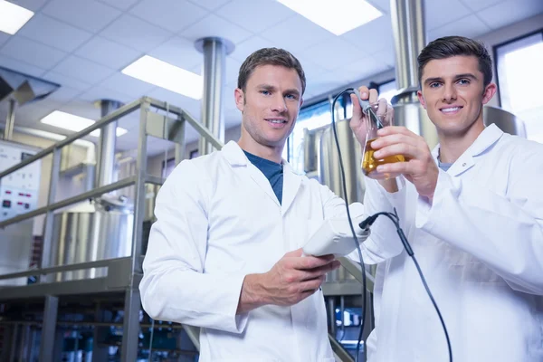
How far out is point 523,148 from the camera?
3.03ft

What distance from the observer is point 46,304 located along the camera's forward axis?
8.20ft

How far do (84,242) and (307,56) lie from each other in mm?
2490

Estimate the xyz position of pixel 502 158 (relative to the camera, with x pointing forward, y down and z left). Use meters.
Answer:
(0.93, -0.04, -0.44)

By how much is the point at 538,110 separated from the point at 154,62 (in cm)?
332

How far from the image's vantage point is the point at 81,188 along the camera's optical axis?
5859 mm

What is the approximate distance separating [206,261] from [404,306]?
0.42 m

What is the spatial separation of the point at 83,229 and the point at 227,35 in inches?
76.6

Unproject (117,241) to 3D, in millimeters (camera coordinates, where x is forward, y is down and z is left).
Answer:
(3482, 431, 1106)

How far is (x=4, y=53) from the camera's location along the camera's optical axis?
4.43m

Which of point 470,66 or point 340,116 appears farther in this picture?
point 340,116

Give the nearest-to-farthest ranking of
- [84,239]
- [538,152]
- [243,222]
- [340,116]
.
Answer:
[538,152]
[243,222]
[84,239]
[340,116]

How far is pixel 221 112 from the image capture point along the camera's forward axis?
3951mm

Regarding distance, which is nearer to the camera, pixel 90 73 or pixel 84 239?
pixel 84 239

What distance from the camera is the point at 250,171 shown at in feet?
3.85

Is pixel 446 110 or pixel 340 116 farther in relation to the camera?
pixel 340 116

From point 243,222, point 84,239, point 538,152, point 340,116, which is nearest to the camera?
point 538,152

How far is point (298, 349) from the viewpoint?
1001mm

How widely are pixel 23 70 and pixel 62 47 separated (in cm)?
70

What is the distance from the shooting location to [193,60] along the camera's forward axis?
4523 millimetres

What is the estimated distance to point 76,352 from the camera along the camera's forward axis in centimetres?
329

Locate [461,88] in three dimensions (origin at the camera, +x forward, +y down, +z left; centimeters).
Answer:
(101, -19, -39)

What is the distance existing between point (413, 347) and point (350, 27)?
3466 millimetres
